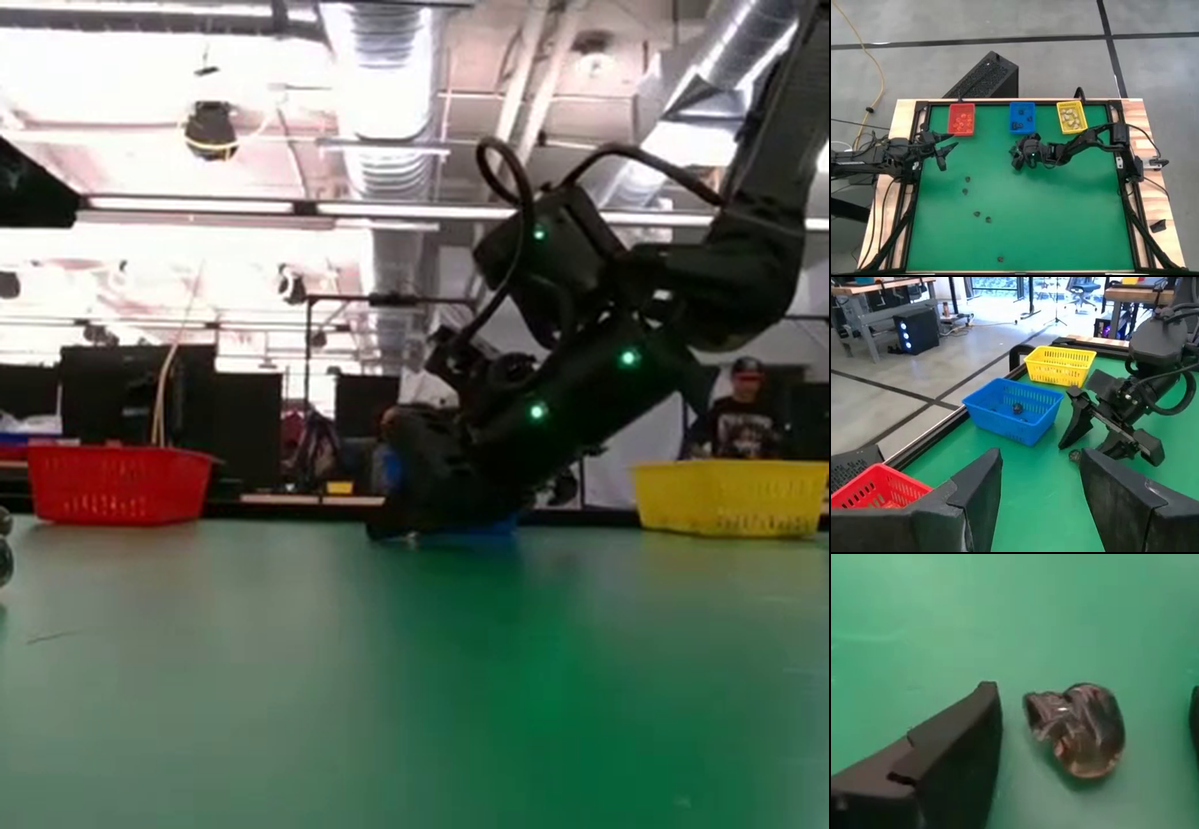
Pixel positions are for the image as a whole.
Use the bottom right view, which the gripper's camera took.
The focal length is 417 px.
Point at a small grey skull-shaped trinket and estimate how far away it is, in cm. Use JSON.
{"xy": [1076, 730], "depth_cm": 9.8}
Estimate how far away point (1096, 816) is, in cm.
9.2
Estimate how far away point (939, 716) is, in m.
0.084
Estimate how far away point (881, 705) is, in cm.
10.4
